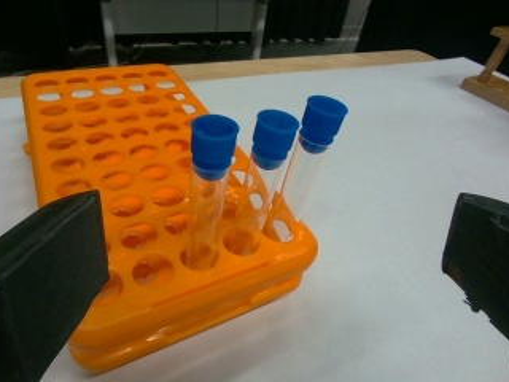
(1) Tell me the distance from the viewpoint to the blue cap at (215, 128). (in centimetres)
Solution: 11.9 cm
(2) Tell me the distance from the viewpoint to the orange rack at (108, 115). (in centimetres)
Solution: 24.9 cm
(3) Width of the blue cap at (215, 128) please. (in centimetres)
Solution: 1.4 cm
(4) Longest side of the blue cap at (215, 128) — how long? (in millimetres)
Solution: 22 mm
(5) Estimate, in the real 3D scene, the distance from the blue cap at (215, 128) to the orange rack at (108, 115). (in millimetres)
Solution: 159 mm
